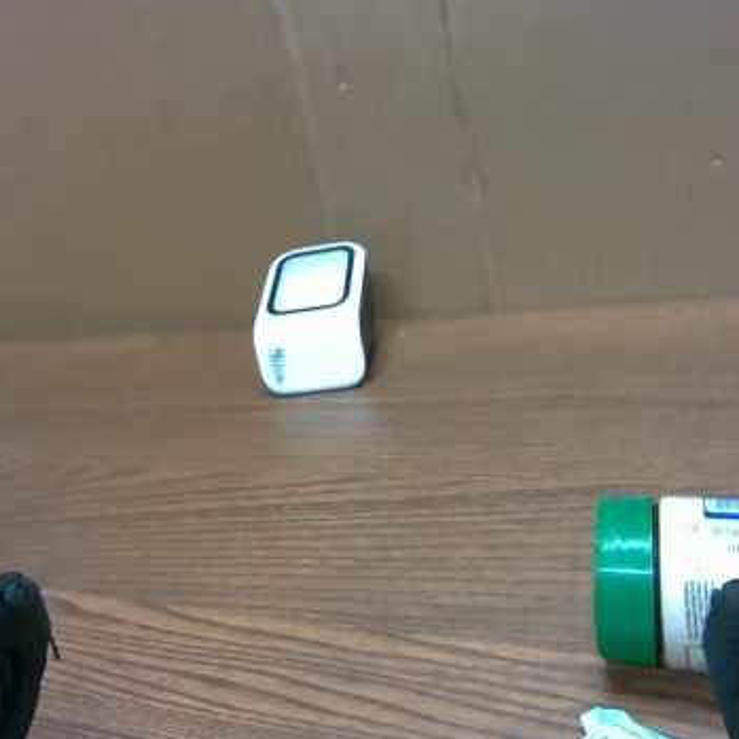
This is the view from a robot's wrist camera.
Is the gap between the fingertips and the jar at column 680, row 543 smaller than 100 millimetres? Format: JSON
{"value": false}
